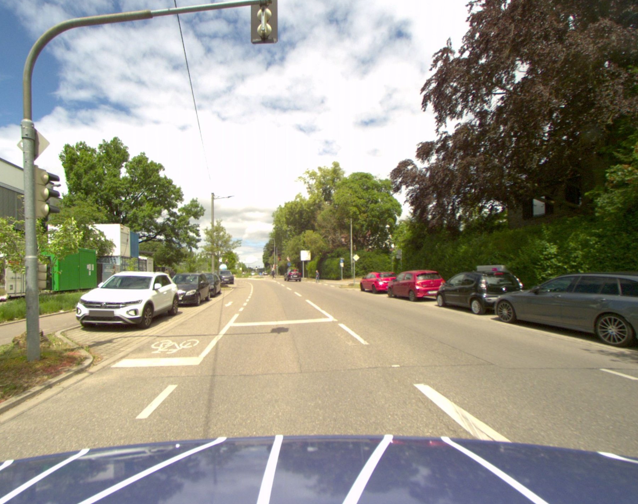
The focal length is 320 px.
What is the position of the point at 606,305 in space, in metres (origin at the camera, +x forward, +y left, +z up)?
(7.23, -5.68, -1.10)

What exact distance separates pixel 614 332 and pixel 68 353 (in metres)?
10.8

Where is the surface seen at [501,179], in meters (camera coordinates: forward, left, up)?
(16.62, -8.33, 3.32)

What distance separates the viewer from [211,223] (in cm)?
2703

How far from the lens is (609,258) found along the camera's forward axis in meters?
11.6

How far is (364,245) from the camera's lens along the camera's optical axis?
48971 mm

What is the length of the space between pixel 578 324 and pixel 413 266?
17.6 m

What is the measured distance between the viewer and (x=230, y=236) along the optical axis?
91.7ft

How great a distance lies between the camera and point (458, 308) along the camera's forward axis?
44.1 ft

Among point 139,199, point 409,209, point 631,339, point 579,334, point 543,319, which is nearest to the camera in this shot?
point 631,339

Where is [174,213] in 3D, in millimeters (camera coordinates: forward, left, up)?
(38595, 18163, 4817)

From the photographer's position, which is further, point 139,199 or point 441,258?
point 139,199

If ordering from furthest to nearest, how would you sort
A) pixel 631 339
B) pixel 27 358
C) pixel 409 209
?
1. pixel 409 209
2. pixel 631 339
3. pixel 27 358

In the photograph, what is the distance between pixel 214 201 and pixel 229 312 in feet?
63.6

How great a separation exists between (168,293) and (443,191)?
16743 mm

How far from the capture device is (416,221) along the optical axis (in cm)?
2429

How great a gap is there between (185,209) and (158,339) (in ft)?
123

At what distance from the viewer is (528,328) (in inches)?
375

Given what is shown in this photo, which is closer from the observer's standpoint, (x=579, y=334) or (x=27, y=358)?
(x=27, y=358)

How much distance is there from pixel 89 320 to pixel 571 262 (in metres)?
15.9

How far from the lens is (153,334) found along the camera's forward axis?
27.1 ft

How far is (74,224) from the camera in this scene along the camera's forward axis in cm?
1053

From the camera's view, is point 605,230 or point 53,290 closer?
point 605,230
